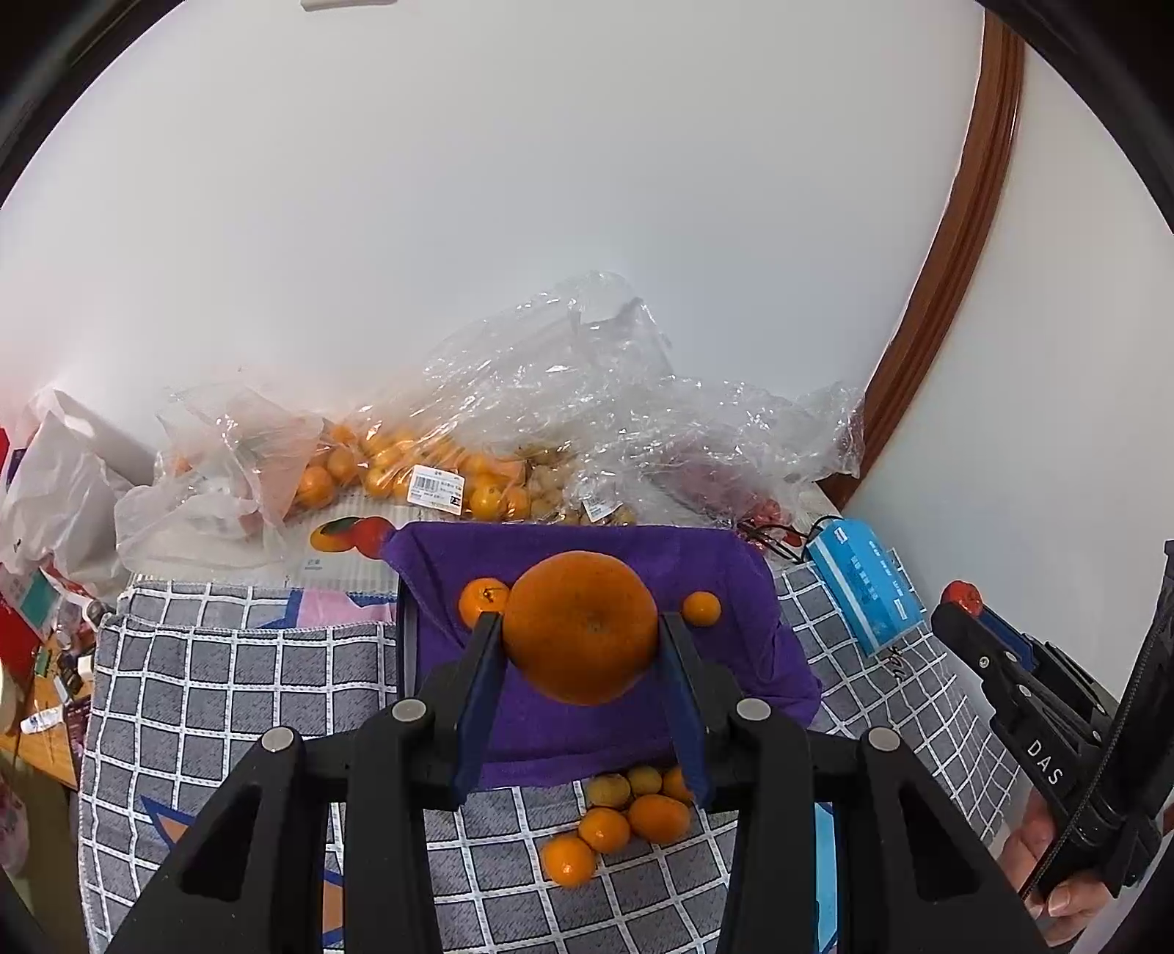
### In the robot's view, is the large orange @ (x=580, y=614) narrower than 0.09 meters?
Yes.

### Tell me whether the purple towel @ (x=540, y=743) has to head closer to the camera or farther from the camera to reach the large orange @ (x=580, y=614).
Closer.

